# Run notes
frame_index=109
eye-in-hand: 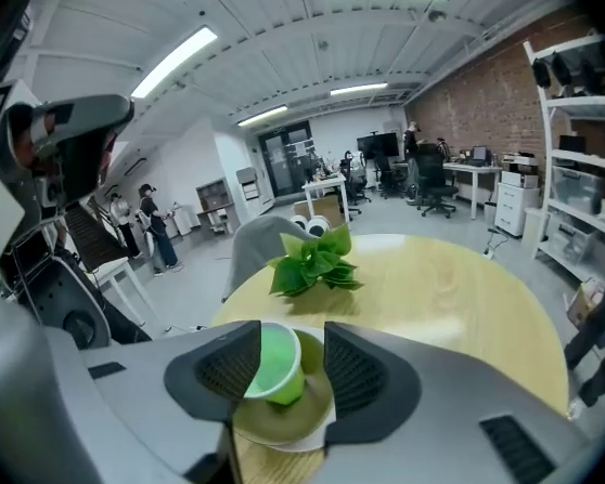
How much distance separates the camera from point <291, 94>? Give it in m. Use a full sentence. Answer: Looking through the camera, point <291, 94> is about 2.88 m away.
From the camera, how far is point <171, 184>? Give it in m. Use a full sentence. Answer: Point <171, 184> has a depth from the camera of 3.31 m.
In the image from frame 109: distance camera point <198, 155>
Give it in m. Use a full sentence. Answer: Measured from the camera, point <198, 155> is 3.01 m away.
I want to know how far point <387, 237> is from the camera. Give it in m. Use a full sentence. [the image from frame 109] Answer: The distance from the camera to point <387, 237> is 0.44 m.
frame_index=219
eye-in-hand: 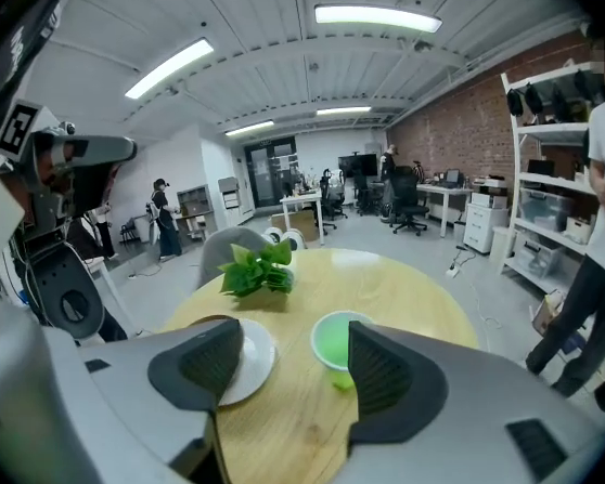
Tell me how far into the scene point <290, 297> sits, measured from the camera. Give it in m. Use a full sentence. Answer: In this image, the depth of point <290, 297> is roughly 0.35 m.
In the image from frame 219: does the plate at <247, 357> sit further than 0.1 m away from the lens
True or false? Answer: True
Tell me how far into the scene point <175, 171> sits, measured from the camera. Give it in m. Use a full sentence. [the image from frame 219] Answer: The z-distance from the camera to point <175, 171> is 2.99 m.
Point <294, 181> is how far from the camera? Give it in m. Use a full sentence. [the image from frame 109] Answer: The camera's distance to point <294, 181> comes out to 4.98 m.
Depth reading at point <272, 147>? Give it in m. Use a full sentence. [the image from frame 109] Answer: The estimated depth of point <272, 147> from the camera is 4.61 m.
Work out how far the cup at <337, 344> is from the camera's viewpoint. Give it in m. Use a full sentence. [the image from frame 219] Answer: The depth at the cup at <337, 344> is 0.18 m.
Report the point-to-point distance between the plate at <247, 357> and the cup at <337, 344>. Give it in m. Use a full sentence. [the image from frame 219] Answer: Measured in 3D, the distance from the plate at <247, 357> to the cup at <337, 344> is 0.13 m.
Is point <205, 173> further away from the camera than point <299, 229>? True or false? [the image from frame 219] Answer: True
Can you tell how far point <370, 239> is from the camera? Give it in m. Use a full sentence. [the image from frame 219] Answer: Point <370, 239> appears at a camera distance of 2.51 m.
